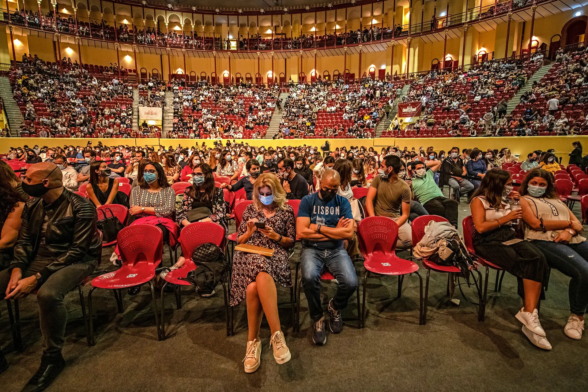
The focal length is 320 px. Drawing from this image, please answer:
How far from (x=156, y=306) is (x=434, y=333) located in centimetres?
270

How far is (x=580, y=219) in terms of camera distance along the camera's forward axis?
7359 mm

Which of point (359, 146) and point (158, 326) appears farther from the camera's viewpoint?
point (359, 146)

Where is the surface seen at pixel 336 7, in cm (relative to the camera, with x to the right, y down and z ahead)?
(400, -1760, 2958)

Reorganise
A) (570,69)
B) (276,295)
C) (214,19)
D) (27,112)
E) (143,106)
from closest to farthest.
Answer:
(276,295) < (570,69) < (27,112) < (143,106) < (214,19)

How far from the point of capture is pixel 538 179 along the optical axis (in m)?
3.34

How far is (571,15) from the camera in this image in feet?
68.2

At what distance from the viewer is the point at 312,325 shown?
327cm

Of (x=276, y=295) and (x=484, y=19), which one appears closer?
(x=276, y=295)

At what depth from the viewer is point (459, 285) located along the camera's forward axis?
11.6 feet

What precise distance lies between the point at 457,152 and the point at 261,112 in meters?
19.6

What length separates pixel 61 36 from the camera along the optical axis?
26078 millimetres

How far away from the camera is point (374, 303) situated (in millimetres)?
3697

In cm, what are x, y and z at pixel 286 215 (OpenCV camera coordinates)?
(-7, 19, 316)

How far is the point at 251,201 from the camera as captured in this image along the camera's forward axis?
4770 mm

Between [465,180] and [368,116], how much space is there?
1501 centimetres

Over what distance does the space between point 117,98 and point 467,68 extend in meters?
27.5

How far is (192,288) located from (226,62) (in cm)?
3397

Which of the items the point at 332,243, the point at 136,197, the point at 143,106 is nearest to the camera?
the point at 332,243

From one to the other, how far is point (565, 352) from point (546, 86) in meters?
18.3

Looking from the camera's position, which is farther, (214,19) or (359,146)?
(214,19)

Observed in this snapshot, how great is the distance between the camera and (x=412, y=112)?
20000 mm

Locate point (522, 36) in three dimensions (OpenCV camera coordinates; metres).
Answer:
(16.44, -11.47, 22.80)
